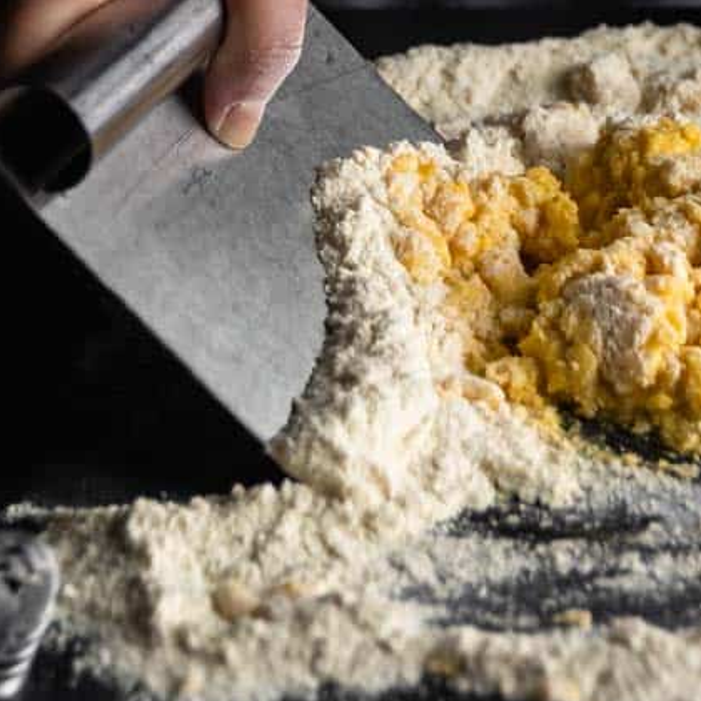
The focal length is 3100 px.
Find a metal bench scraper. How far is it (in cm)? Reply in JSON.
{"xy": [189, 186], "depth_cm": 95.5}
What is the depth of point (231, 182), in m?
0.97
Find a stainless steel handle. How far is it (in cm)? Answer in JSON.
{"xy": [109, 74], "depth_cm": 88.3}
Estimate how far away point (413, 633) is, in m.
0.86
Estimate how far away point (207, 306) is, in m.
0.94
